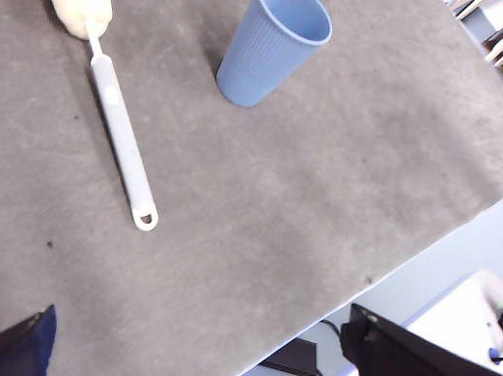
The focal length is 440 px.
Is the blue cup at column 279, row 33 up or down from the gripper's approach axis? up
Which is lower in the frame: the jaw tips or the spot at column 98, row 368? the spot at column 98, row 368
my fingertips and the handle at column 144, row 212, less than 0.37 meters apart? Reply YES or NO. YES
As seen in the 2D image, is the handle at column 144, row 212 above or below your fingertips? above
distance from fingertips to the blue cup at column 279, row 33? 13 inches
